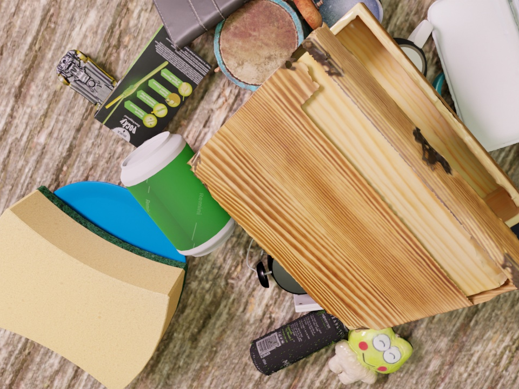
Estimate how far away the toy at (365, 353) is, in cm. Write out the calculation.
Edges: (333, 356), (410, 356)
Real size ≈ 10.9 cm
Apparent size = 410 - 333 = 77 px
Focal length ≈ 500 px
Distance from the camera = focal length * real size / apparent size = 500 * 10.9 / 77 = 70.8 cm
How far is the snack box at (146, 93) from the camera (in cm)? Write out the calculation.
Edges: (187, 46), (118, 135)
Real size ≈ 14.9 cm
Apparent size = sqrt((187 - 118)^2 + (135 - 46)^2) = 113 px
Distance from the camera = focal length * real size / apparent size = 500 * 14.9 / 113 = 65.9 cm
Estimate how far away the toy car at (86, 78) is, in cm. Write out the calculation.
Edges: (60, 60), (110, 94)
Real size ≈ 8.1 cm
Apparent size = sqrt((110 - 60)^2 + (94 - 60)^2) = 60 px
Distance from the camera = focal length * real size / apparent size = 500 * 8.1 / 60 = 67.5 cm
